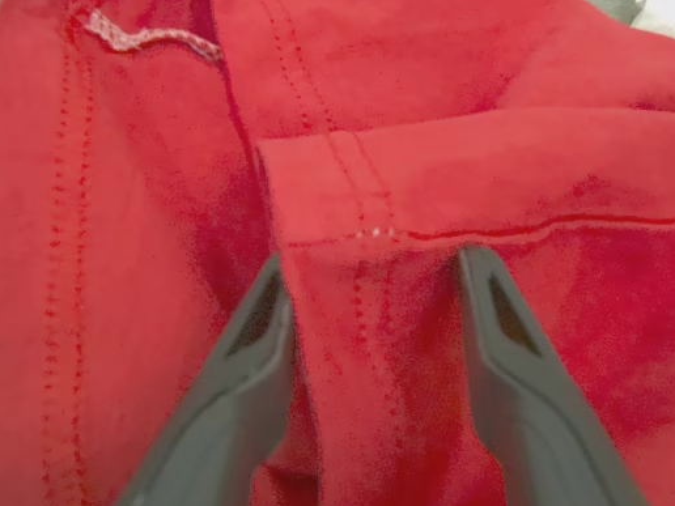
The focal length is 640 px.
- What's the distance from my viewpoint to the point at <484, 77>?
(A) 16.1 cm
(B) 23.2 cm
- (A)
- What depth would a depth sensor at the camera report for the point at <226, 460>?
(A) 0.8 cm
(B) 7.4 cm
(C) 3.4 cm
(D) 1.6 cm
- (B)
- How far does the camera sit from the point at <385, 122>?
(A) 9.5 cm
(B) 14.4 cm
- (B)
